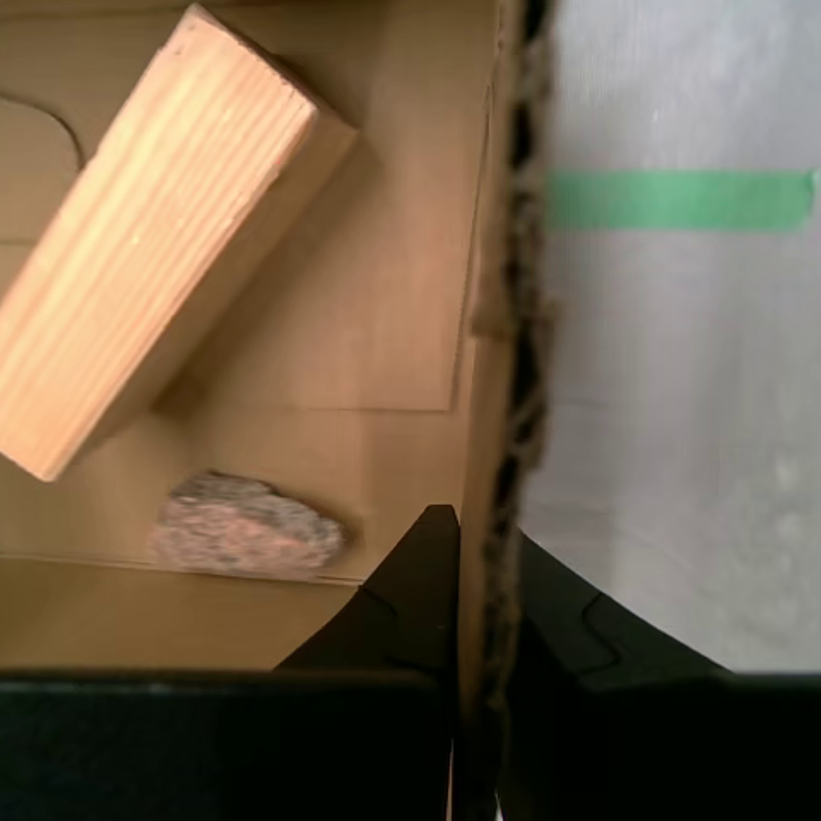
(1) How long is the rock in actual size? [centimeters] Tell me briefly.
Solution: Maybe 6.4 cm.
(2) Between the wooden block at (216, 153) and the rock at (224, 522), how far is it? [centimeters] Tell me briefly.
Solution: Close to 12.1 cm.
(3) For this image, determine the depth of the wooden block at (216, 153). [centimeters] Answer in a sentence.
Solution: It's about 15.5 cm away.
